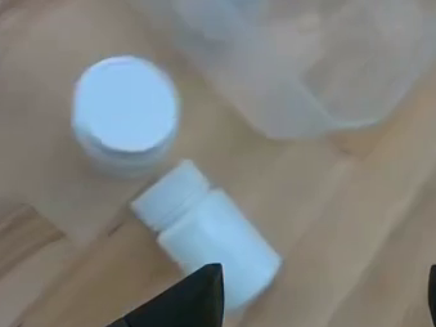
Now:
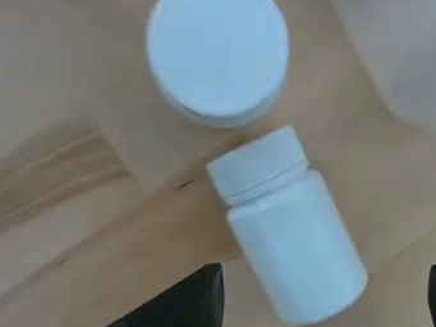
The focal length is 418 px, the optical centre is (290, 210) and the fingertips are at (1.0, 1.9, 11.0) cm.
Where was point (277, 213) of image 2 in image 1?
[198, 223]
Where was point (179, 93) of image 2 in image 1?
[108, 139]
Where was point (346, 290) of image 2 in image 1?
[265, 272]
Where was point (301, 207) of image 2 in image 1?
[215, 215]
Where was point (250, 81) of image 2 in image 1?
[157, 122]
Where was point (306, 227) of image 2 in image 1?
[223, 227]
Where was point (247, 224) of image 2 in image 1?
[178, 238]
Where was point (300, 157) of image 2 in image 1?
[202, 179]
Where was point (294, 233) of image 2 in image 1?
[215, 234]
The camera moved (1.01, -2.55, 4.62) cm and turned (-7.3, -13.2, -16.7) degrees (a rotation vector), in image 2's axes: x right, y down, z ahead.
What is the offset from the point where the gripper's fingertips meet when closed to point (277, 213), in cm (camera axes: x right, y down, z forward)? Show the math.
Match in image 1: (198, 223)
Lens distortion: small
With the camera's turn undone = (198, 223) rotated by (7.3, 13.2, 16.7) degrees = (302, 158)
Parallax in y = 158 − 213 = -55 px
Pixels from centre = 158 − 210 = -52 px
Depth = (focal length × move down − pixels from centre × move ahead) ÷ parallax = (418 × (-2.55) − (-52) × 4.62) ÷ (-55) = (-1065.9 − (-240.24)) ÷ (-55) = -825.66 ÷ (-55) = 15.0 cm
Right of the camera = (x − centre x) × depth ÷ focal length = (277 − 290) × 15.0 ÷ 418 = -0.5 cm
Down from the camera = (y − centre y) × depth ÷ focal length = (213 − 210) × 15.0 ÷ 418 = 0.1 cm
From the fingertips = (right, down, depth) − fingertips = (-0.5, 0.1, 15.0) − (1.0, 1.9, 11.0) = (-1.5, -1.8, 4.0) cm
Between the fingers? no
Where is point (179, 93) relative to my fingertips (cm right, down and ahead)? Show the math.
Match in image 1: (108, 139)
Lens distortion: small
With the camera's turn undone = (108, 139) rotated by (7.3, 13.2, 16.7) degrees = (242, 55)
Parallax in x = 242 − 179 = 63 px
Pixels from centre = 242 − 290 = -48 px
Depth = (focal length × move right − pixels from centre × move ahead) ÷ parallax = (418 × 1.01 − (-48) × 4.62) ÷ 63 = (422.18 − (-221.76)) ÷ 63 = 643.94 ÷ 63 = 10.2 cm
Right of the camera = (x − centre x) × depth ÷ focal length = (179 − 290) × 10.2 ÷ 418 = -2.7 cm
Down from the camera = (y − centre y) × depth ÷ focal length = (93 − 210) × 10.2 ÷ 418 = -2.9 cm
From the fingertips = (right, down, depth) − fingertips = (-2.7, -2.9, 10.2) − (1.0, 1.9, 11.0) = (-3.7, -4.8, -0.8) cm
Between the fingers? no
